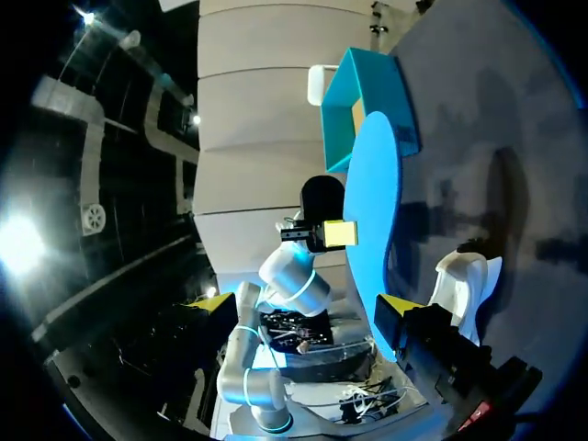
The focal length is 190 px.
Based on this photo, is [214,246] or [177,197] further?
[177,197]

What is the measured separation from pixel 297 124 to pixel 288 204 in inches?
32.35

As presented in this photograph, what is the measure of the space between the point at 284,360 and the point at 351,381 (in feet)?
4.29

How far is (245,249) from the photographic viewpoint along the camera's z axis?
6.129 ft

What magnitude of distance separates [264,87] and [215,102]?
50.4 cm

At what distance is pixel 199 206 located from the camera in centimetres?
157.3

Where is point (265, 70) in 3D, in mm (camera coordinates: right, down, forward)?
(-406, -1525, 1409)

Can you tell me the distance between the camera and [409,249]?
46.3 cm

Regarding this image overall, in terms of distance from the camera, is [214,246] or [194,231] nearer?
[214,246]

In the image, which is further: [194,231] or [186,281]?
[194,231]

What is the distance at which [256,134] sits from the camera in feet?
5.63

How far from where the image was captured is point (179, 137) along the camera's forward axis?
4.13 m

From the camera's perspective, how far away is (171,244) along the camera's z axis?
13.954 feet

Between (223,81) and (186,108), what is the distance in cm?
412.4

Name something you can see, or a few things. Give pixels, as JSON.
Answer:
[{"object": "shoe", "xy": [469, 285]}]

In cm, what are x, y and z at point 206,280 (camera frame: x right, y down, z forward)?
(-326.2, 177.7, 551.8)

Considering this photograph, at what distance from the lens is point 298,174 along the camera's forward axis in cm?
174.5

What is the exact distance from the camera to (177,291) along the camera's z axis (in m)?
4.26
